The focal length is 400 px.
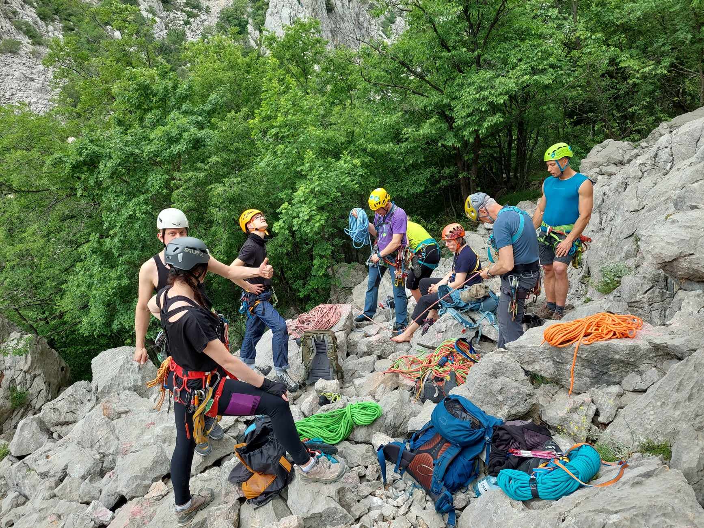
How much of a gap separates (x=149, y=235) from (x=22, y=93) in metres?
36.3

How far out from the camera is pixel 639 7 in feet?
37.1

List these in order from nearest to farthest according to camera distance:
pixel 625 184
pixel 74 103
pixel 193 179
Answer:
pixel 625 184
pixel 193 179
pixel 74 103

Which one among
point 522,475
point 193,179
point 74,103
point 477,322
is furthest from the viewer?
point 74,103

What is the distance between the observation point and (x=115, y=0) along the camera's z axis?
615 inches

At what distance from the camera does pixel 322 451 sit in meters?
3.31

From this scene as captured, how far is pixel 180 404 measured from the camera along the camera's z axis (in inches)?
110

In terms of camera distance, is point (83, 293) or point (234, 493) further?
point (83, 293)

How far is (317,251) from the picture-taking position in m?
11.0

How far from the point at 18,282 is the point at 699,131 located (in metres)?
16.6

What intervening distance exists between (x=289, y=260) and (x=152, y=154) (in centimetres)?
471

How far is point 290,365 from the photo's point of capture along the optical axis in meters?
5.52

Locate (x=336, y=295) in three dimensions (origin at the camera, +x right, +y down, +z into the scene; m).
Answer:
(-0.44, 0.92, 11.51)

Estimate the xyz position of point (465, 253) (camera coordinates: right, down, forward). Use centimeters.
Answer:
(149, -13, 518)

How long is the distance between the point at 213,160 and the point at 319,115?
153 inches

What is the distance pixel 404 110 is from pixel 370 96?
1.67 m

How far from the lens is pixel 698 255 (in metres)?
3.43

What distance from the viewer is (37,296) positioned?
1204 centimetres

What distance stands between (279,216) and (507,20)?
787 centimetres

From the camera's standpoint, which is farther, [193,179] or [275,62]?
[275,62]

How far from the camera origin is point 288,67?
671 inches

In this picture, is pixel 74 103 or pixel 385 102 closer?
pixel 385 102

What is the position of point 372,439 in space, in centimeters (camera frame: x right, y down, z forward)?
(18, 159, 358)
